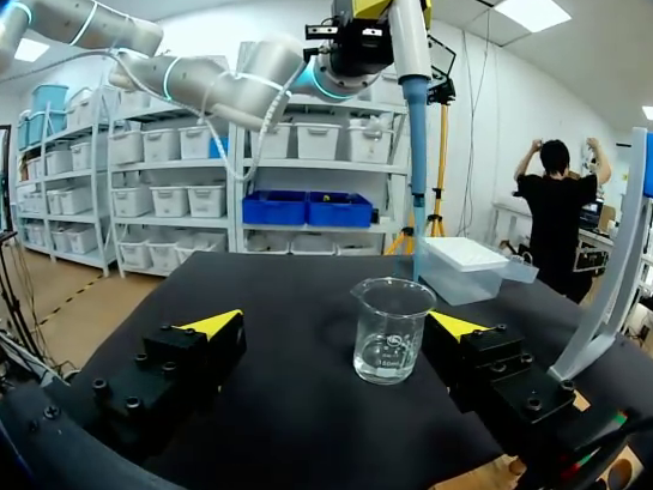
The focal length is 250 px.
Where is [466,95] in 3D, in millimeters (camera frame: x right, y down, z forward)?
(1384, -1462, 1894)

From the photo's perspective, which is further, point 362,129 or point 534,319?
point 362,129

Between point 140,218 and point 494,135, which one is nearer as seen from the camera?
point 140,218

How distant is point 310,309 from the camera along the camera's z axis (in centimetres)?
31.7

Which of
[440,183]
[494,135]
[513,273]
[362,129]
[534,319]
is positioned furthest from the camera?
[494,135]

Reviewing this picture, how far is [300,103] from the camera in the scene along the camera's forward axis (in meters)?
1.42

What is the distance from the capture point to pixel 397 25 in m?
0.12

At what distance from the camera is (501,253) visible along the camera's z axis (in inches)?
17.21

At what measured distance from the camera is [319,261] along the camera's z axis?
47.0 centimetres

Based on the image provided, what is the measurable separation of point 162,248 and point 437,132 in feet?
8.27

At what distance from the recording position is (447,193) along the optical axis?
2193 mm

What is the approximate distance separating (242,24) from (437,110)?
2.02 m

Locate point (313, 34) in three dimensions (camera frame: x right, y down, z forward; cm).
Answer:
(-1.5, -20.2, 18.1)

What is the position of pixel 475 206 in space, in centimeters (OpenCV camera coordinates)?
(153.0, -37.5, 226.7)

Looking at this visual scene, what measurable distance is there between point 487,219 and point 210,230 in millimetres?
2729

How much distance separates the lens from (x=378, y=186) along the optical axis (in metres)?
2.15

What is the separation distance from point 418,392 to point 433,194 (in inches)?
89.03

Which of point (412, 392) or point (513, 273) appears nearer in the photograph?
point (412, 392)

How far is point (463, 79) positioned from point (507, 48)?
981 millimetres

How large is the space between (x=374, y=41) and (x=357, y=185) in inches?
78.27

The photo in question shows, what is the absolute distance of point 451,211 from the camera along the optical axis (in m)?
2.25

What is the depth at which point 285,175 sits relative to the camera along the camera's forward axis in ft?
6.82

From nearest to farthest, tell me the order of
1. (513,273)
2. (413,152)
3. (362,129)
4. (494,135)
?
(413,152) < (513,273) < (362,129) < (494,135)
